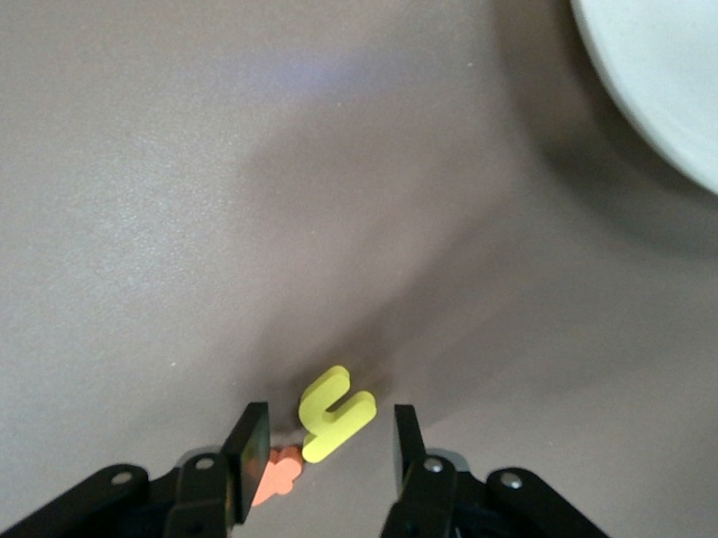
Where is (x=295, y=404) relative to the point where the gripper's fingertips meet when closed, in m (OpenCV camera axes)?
(-0.014, -0.009, 0.001)

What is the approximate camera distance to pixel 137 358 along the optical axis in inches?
6.20

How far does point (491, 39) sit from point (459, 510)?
138 mm

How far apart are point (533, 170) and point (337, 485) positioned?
141 millimetres

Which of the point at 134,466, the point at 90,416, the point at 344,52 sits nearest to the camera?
the point at 134,466

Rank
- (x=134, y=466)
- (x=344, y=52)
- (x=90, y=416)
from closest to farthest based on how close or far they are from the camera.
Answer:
(x=134, y=466) < (x=344, y=52) < (x=90, y=416)

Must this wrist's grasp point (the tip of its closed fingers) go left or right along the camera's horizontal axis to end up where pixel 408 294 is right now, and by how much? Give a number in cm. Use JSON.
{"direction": "right", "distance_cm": 2.8}

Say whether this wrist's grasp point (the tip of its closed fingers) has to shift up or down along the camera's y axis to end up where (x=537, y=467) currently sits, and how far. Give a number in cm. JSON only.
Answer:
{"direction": "down", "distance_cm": 2.1}

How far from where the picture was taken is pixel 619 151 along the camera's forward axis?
14.8 centimetres

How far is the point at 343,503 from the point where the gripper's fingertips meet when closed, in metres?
0.04

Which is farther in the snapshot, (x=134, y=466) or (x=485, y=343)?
(x=485, y=343)

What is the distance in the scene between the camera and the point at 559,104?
14.4cm

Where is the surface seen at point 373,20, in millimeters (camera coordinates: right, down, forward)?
(4, -79, 137)

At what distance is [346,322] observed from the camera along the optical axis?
0.519 feet

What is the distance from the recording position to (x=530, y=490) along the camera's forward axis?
10.3 cm

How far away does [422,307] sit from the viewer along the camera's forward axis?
0.520 feet

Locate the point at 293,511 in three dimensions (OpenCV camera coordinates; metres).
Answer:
(-0.028, 0.098, 0.175)

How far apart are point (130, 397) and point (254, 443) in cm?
5.7

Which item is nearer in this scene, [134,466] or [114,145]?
[134,466]

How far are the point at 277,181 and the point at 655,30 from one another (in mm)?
130

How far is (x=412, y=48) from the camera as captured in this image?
13.9 centimetres

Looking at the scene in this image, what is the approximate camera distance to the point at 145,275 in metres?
0.15

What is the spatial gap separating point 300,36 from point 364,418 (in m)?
0.13

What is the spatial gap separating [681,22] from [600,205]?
0.06 metres

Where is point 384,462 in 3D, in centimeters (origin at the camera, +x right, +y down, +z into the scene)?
(0.9, 7.6, 17.2)

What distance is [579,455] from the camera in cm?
17.6
